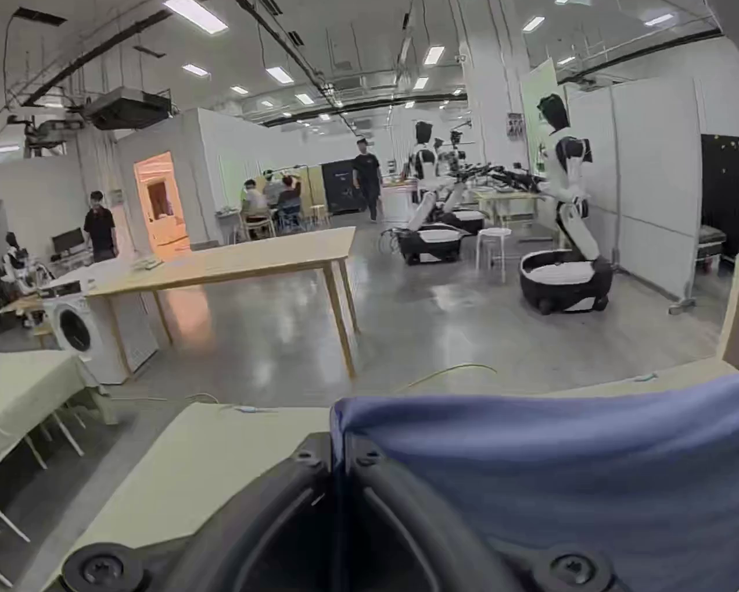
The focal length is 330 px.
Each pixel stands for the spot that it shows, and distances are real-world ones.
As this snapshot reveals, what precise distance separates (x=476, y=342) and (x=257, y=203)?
503.5 cm

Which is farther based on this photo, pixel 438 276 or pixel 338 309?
pixel 438 276

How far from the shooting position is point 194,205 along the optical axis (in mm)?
5905

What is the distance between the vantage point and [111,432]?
1436mm

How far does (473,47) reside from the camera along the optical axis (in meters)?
4.29

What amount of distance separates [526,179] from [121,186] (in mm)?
7619

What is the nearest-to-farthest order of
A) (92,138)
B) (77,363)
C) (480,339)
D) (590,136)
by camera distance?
(77,363)
(480,339)
(590,136)
(92,138)

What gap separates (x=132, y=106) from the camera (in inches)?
168.76

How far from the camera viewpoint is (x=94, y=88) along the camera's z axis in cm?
409.3

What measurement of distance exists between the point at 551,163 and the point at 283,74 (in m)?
6.01

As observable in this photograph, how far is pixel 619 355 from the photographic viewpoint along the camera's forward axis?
5.333ft

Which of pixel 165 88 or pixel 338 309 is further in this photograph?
pixel 165 88

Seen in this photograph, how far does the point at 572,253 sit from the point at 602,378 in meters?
1.12

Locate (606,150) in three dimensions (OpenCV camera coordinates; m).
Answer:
(2.344, -1.374, 2.504)

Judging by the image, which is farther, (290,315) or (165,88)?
(165,88)

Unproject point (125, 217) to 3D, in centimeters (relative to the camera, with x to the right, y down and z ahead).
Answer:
(-530.4, -173.8, 577.1)

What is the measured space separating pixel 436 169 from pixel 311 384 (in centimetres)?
252.8

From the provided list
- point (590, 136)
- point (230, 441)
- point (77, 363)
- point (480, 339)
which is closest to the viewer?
point (230, 441)

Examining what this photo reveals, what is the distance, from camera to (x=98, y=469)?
3.758 feet

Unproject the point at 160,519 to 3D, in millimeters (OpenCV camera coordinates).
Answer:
(-492, 551, 573)

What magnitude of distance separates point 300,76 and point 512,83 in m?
4.44

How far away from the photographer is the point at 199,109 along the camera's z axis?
5247 mm

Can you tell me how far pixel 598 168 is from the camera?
2.71 meters
